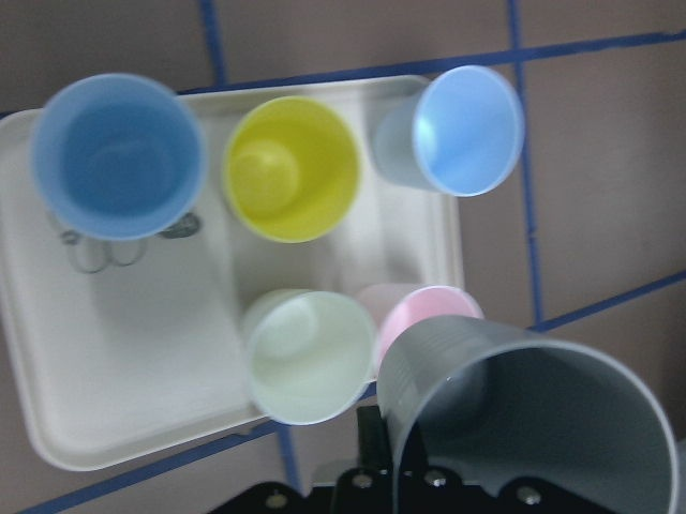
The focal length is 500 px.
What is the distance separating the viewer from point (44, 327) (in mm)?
300

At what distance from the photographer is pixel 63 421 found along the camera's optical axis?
30.9 cm

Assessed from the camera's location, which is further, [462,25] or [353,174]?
[462,25]

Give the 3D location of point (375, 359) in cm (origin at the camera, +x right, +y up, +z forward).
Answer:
(1.7, -5.8, 28.8)

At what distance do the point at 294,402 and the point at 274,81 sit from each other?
0.21m

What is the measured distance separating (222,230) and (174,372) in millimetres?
99

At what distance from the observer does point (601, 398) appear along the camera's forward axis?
0.15 metres

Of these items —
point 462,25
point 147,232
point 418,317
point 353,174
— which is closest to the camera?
point 147,232

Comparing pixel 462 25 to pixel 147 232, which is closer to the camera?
pixel 147 232

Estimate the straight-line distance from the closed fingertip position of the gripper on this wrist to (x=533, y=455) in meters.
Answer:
0.06

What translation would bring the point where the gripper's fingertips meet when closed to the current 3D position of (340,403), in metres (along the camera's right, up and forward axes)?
(-0.016, -0.025, 0.124)

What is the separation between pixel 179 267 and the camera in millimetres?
324

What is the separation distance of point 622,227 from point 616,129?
93 mm

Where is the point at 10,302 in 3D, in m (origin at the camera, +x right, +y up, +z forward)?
(-0.196, -0.025, 0.290)

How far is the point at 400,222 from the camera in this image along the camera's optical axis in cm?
38.0

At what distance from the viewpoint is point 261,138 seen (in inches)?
12.61

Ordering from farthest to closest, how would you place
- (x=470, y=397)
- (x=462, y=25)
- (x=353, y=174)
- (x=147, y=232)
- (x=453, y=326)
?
(x=462, y=25)
(x=353, y=174)
(x=147, y=232)
(x=470, y=397)
(x=453, y=326)

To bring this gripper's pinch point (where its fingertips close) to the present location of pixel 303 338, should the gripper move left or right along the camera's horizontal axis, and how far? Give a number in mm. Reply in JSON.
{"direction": "left", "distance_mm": 42}

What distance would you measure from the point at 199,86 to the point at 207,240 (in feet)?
0.33

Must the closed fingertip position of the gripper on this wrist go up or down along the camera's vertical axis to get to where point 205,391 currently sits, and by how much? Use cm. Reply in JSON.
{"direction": "down", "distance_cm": 3.3}

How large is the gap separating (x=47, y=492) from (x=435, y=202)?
329 millimetres

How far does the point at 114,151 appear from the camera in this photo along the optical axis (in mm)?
299

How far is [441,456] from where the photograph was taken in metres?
0.19

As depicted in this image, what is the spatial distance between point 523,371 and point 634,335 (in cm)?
38.3

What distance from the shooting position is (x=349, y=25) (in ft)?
1.16

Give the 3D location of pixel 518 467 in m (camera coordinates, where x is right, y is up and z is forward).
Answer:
(0.061, -0.073, 0.175)
